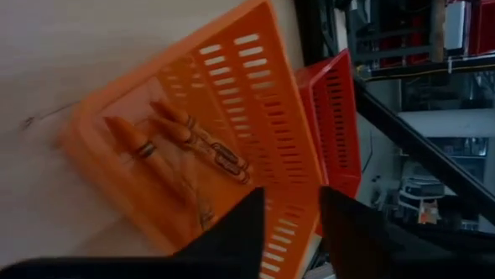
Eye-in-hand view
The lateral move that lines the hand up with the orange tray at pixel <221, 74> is 0.042 m left.
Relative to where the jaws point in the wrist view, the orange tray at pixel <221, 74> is 0.041 m up.
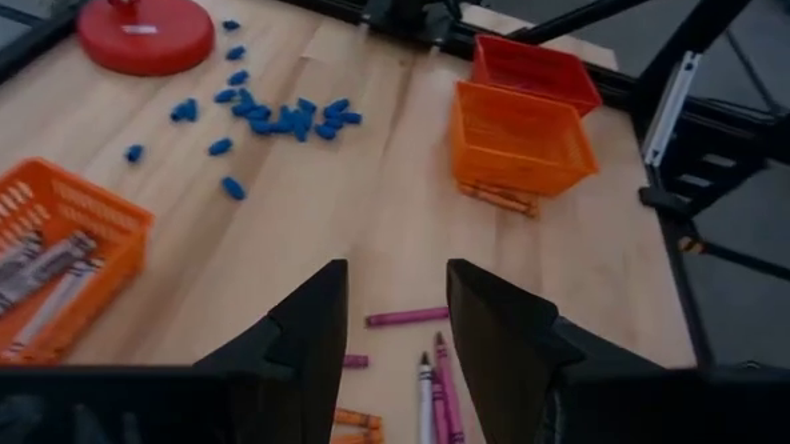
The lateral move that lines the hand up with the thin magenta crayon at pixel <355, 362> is 0.019 m left.
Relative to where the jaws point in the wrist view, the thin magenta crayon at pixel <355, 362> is 0.166 m down.
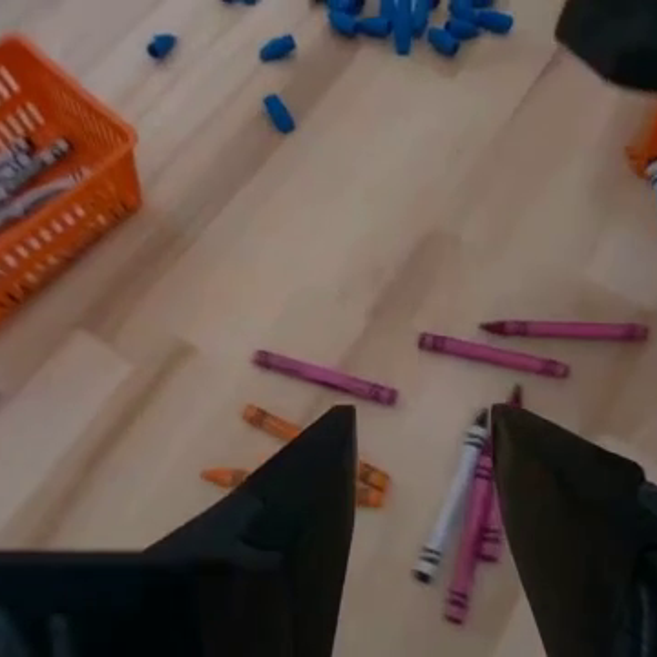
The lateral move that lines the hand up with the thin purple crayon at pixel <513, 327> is 0.064 m right.
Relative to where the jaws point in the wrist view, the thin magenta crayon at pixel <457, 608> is 0.160 m down.
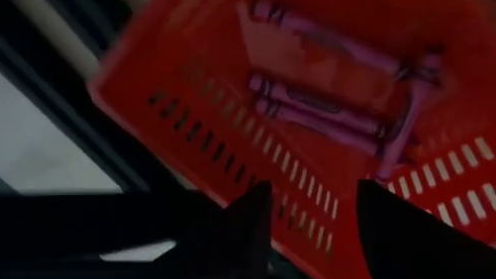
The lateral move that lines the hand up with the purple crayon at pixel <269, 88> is 0.016 m left.
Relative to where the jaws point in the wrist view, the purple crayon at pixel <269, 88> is 0.020 m up.
